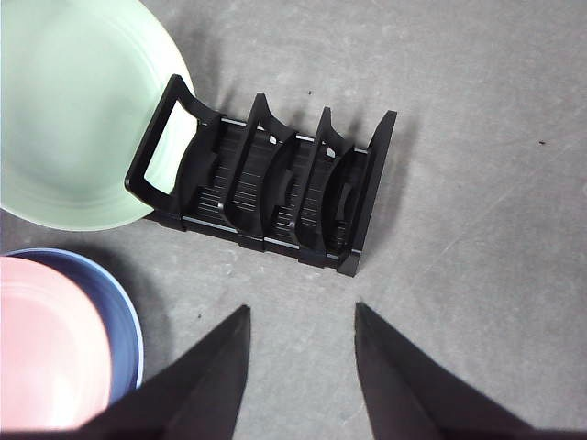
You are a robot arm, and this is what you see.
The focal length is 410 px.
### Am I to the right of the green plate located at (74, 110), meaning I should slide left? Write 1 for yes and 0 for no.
1

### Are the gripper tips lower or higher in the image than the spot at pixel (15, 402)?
In the image, the gripper tips appear higher than the spot at pixel (15, 402).

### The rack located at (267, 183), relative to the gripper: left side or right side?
From what I can see, left.

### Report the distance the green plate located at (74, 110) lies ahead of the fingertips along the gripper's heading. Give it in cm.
Estimated 24.3 cm.

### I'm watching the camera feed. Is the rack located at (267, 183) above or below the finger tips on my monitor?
The rack located at (267, 183) appears above the finger tips in the photo.

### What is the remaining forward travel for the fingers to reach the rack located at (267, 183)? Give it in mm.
Roughly 241 mm ahead of the tips.

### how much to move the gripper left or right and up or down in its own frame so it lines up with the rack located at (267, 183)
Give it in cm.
Move the gripper 2.9 cm to the left and 2.9 cm down.

